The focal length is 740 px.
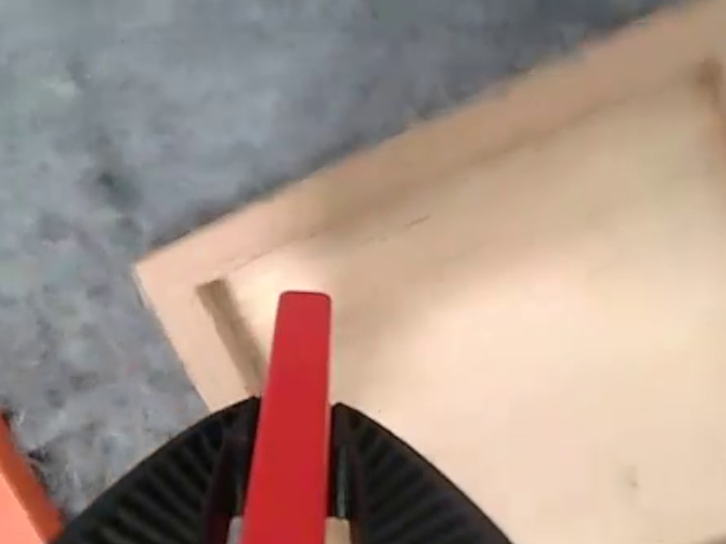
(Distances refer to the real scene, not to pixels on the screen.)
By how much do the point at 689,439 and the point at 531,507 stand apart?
3.8cm

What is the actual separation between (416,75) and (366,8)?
1.6 cm

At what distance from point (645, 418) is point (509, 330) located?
0.036 meters

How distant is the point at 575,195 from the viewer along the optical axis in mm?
155

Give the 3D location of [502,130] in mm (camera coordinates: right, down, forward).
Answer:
(27, -27, 147)

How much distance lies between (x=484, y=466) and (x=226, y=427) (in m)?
0.081

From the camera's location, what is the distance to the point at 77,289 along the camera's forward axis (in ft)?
0.585

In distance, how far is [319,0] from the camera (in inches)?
5.89

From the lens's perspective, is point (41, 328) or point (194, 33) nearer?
point (194, 33)

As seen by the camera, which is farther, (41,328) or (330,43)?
(41,328)

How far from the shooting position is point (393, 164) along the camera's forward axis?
0.487 ft

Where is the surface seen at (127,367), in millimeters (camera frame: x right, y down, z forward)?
(-60, 24, 184)

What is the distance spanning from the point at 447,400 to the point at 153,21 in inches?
4.15

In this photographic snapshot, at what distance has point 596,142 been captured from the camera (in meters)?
0.152

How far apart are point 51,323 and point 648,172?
143 mm

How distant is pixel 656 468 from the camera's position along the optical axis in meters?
0.169

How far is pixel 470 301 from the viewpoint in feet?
0.541

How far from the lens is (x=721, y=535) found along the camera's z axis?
0.563 ft

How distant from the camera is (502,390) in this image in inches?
6.67

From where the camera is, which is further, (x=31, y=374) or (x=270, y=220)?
(x=31, y=374)

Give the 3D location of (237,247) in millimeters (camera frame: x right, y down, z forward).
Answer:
(-26, -5, 154)
